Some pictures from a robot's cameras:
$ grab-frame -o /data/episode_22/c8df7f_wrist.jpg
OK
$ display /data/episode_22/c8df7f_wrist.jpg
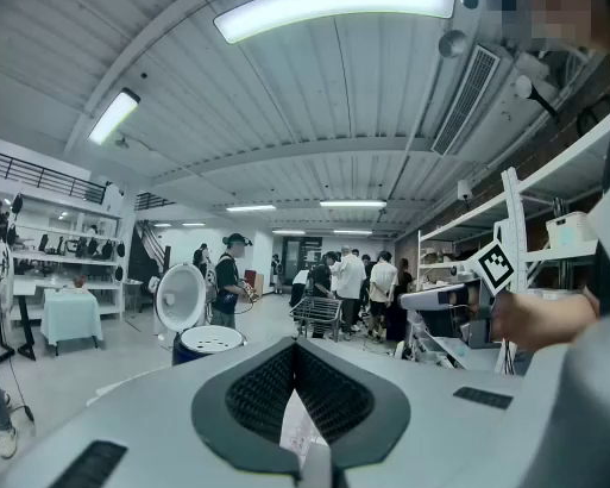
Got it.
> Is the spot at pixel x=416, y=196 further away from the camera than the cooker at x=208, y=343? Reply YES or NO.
YES.
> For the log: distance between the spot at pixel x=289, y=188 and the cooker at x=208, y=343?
Around 3.58 m.
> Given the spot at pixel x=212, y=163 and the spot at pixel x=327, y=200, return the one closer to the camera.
The spot at pixel x=212, y=163.
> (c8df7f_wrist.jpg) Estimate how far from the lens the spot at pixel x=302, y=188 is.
Around 3.79 m.
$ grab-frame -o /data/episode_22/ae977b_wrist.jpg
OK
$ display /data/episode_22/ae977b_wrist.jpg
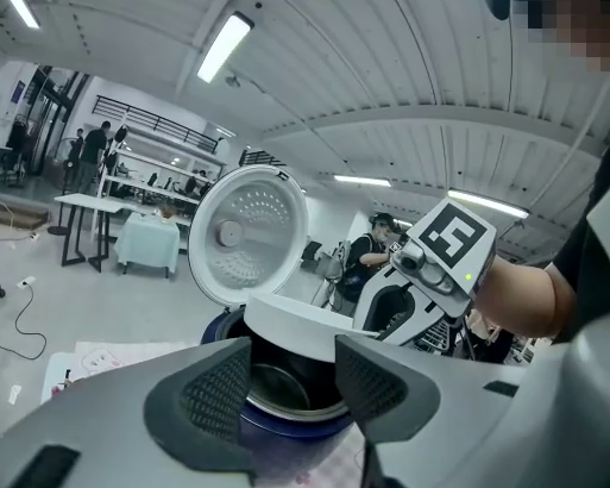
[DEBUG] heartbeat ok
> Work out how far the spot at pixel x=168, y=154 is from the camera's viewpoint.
Around 2.41 m.
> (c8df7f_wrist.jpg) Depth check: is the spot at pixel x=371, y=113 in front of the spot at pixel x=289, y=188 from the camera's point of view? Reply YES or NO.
YES.
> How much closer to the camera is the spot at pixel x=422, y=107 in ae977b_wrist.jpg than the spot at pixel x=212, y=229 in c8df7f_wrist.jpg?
2.81 m.
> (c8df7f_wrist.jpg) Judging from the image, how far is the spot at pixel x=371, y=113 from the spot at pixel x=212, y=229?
Around 4.24 m.
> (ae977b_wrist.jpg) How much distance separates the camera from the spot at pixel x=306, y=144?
Around 3.35 m.
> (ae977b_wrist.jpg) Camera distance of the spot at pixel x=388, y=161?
Around 3.05 m.
